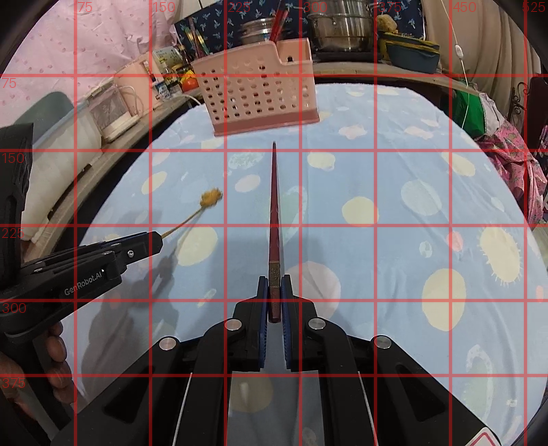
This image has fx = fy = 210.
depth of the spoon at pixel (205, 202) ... 226 mm.
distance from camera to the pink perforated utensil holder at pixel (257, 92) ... 275 mm.
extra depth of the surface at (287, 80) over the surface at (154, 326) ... 109 mm.
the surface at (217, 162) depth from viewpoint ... 282 mm.
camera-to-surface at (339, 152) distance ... 238 mm.
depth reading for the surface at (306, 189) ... 209 mm.
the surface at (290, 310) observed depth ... 86 mm.
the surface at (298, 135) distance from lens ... 281 mm.
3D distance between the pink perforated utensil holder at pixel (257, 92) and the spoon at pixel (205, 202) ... 193 mm.
